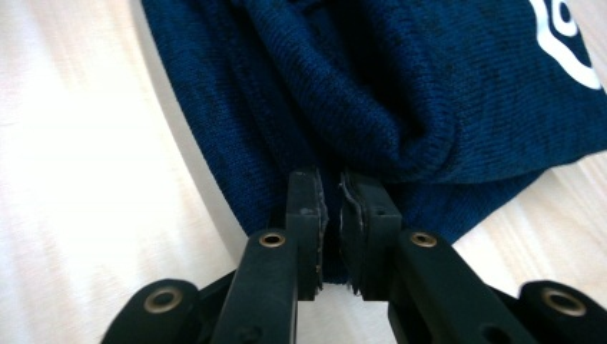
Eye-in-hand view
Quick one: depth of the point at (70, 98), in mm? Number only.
118
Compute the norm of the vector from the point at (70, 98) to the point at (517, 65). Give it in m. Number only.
0.174
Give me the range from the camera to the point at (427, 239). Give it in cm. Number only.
7.3
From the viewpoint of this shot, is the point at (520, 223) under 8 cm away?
nope
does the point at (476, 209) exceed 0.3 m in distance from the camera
nope
